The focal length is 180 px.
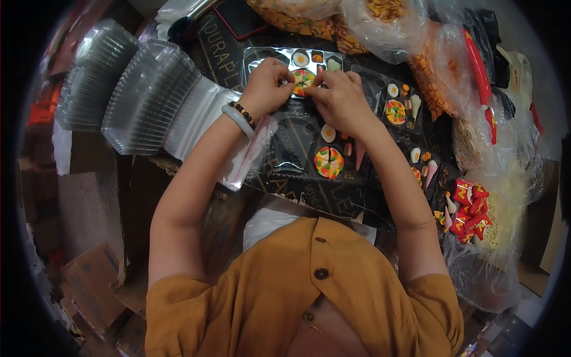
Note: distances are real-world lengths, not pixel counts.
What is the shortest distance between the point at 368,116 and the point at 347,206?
189mm

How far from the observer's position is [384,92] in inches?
13.38

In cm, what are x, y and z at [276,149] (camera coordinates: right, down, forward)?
(-3.4, -5.3, 33.5)

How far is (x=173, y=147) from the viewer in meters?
0.31

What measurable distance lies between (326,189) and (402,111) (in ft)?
0.80

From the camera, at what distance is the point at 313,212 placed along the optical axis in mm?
437

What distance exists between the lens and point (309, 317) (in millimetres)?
174

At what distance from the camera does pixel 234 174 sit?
329 millimetres

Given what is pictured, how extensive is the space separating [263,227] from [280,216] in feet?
0.18

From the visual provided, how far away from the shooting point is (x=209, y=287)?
0.571 feet

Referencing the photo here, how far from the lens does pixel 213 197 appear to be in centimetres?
30.5

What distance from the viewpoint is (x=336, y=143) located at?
330mm

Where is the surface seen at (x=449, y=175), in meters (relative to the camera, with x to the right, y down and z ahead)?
(0.444, -0.008, 0.384)

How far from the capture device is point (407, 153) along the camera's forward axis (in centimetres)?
35.5

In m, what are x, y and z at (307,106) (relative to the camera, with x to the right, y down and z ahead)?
(0.025, -0.139, 0.336)
